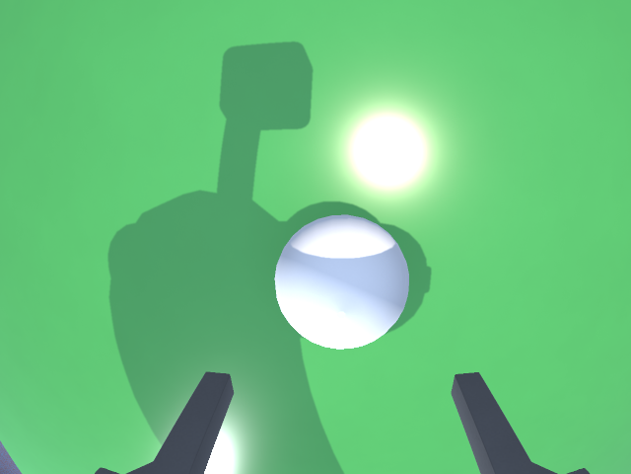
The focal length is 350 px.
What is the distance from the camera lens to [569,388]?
22.7 cm

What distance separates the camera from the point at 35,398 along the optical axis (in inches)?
11.32

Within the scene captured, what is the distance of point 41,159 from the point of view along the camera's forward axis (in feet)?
0.669

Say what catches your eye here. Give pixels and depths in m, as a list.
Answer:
- ball (341, 281): 0.142 m

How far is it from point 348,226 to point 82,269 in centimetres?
20.5

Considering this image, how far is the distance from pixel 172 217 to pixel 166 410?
0.172m

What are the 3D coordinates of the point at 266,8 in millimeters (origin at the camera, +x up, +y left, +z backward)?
(126, 29, -168)

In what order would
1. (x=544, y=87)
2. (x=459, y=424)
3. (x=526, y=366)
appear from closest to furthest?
1. (x=544, y=87)
2. (x=526, y=366)
3. (x=459, y=424)

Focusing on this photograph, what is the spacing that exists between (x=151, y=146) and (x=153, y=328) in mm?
128

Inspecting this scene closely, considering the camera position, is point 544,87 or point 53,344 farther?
point 53,344

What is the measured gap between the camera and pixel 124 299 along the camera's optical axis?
9.05 inches

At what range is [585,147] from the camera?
173 mm

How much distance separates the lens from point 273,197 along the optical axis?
199 millimetres

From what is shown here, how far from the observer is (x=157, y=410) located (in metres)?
0.262

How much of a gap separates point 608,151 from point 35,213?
16.36 inches

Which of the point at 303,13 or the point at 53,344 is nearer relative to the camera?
the point at 303,13

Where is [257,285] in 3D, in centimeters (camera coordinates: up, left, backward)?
(-3.0, 3.6, -21.7)

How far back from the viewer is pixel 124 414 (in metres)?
0.270
